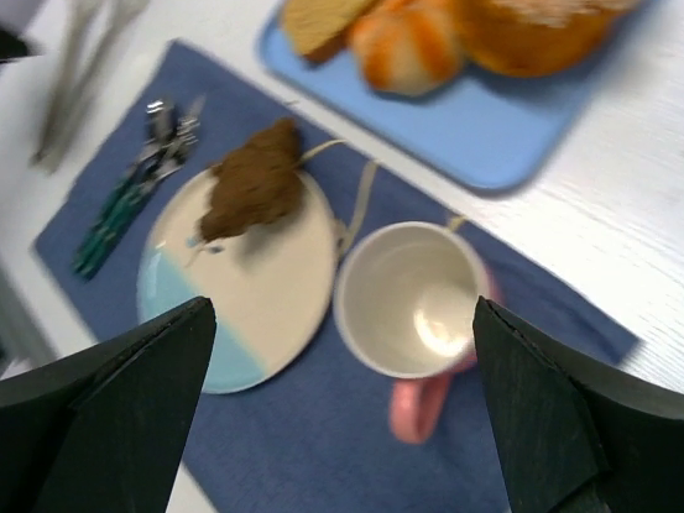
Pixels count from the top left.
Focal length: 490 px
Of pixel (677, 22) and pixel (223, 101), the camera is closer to pixel (677, 22).
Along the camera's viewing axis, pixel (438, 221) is 35.3 cm out.
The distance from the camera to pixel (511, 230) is 33.4 cm.
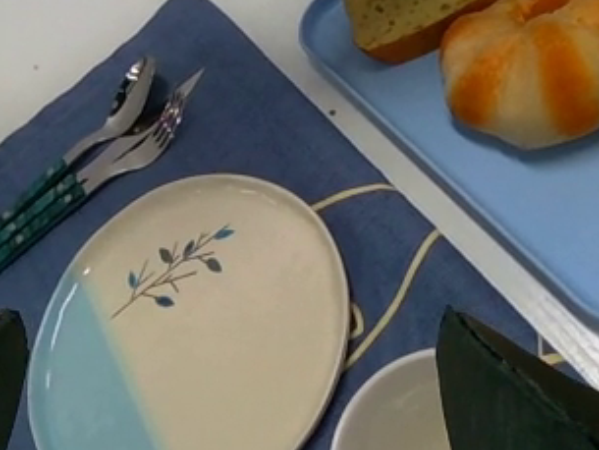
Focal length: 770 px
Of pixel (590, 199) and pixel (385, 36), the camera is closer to pixel (590, 199).
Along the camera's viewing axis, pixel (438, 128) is 43.3 cm out.
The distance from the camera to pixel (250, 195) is 46.3 cm.
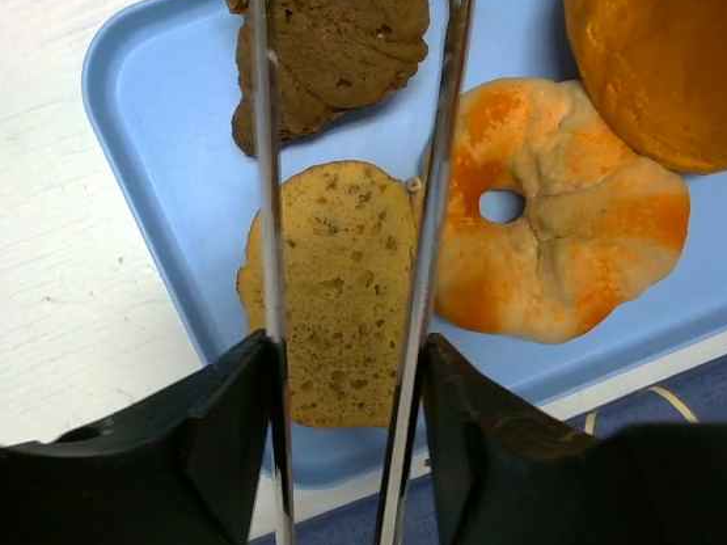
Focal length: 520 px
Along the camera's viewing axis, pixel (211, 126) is 21.9 cm out.
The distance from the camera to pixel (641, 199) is 18.6 cm.
